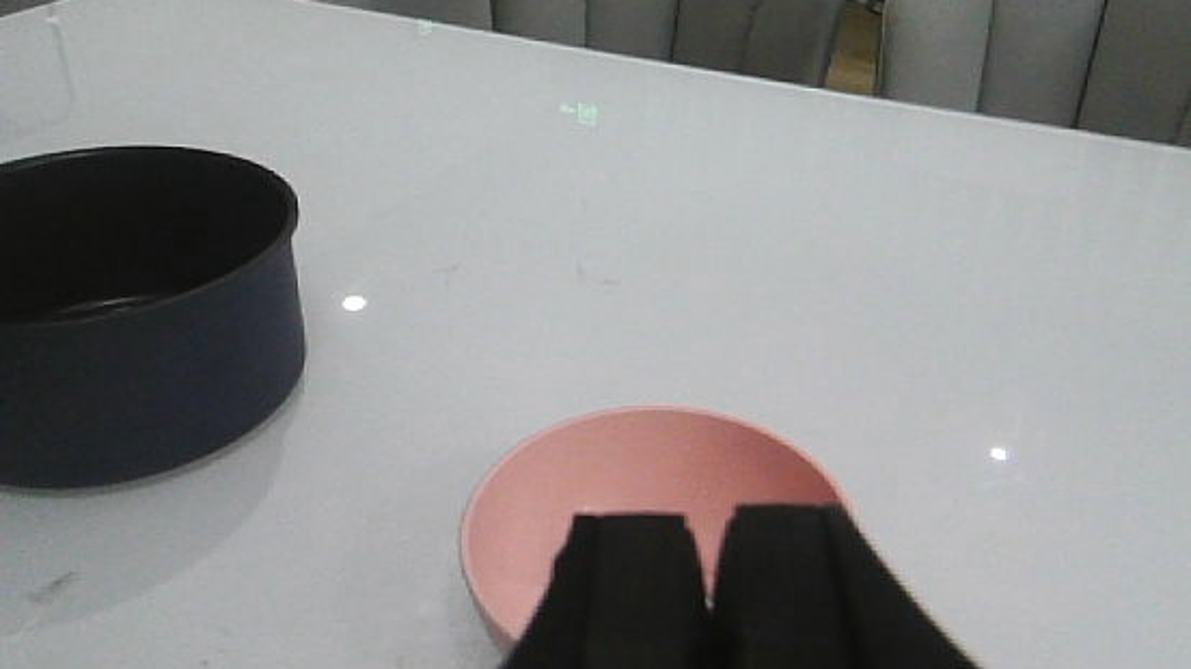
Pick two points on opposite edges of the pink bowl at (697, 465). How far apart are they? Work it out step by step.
True span: about 13.7 cm
Opposite edges: (461, 557), (802, 455)
Span in pixels = sqrt((802 - 461)^2 + (557 - 455)^2) = 356 px
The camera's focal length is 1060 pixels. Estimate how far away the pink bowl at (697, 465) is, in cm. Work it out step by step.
Depth = focal length * true span / span in pixels = 1060 * 13.7 / 356 = 40.8 cm
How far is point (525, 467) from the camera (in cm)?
40.2
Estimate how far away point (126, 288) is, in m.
0.562
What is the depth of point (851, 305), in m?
0.618
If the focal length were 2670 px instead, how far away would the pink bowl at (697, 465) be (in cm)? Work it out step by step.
Depth = focal length * true span / span in pixels = 2670 * 13.7 / 356 = 102.8 cm
